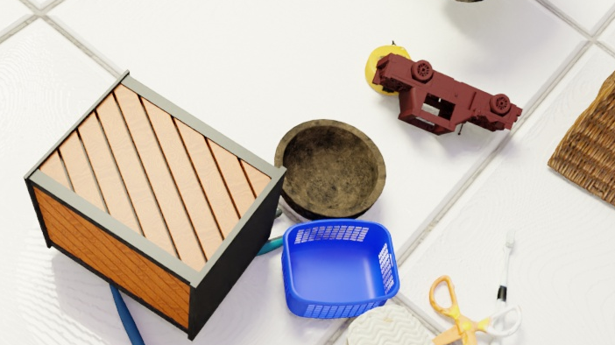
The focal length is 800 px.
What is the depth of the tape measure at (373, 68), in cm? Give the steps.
Edges: (395, 43), (377, 92)
Actual span ≈ 6.4 cm
Span in the image = √((395 − 377)² + (92 − 43)²) = 52 px
Distance from the camera = focal length × actual span ÷ span in the image = 800 × 6.4 ÷ 52 = 98.5 cm
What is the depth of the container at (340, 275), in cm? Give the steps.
Edges: (281, 268), (397, 268)
Actual span ≈ 12.0 cm
Span in the image = 397 − 281 = 116 px
Distance from the camera = focal length × actual span ÷ span in the image = 800 × 12.0 ÷ 116 = 82.8 cm
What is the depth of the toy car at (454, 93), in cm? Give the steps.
Edges: (375, 69), (511, 127)
Actual span ≈ 17.2 cm
Span in the image = √((511 − 375)² + (127 − 69)²) = 148 px
Distance from the camera = focal length × actual span ÷ span in the image = 800 × 17.2 ÷ 148 = 93.0 cm
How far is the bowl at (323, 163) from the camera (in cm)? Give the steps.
Edges: (275, 165), (385, 165)
Actual span ≈ 12.0 cm
Span in the image = 385 − 275 = 110 px
Distance from the camera = focal length × actual span ÷ span in the image = 800 × 12.0 ÷ 110 = 87.3 cm
